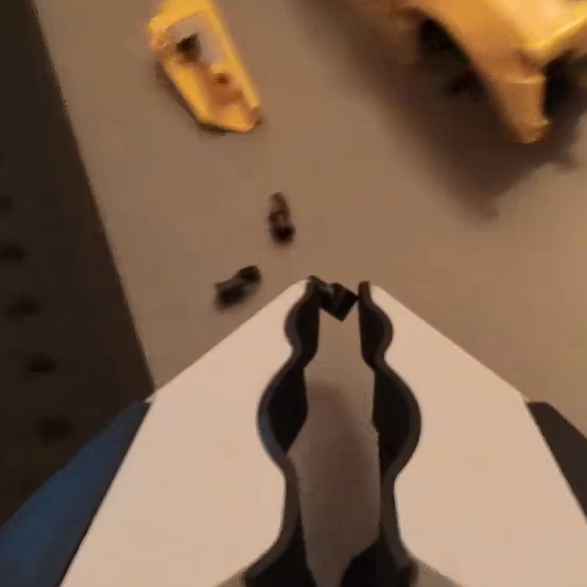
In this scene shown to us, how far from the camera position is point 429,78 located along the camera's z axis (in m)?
0.217

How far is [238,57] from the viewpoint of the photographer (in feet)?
0.798

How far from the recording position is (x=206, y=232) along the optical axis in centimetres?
21.7

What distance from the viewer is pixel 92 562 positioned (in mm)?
69

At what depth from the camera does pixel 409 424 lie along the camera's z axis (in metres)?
0.092

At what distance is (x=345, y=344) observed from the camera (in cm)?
18.7

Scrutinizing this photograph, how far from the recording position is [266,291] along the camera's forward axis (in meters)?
0.202

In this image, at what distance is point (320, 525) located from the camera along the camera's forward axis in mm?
168
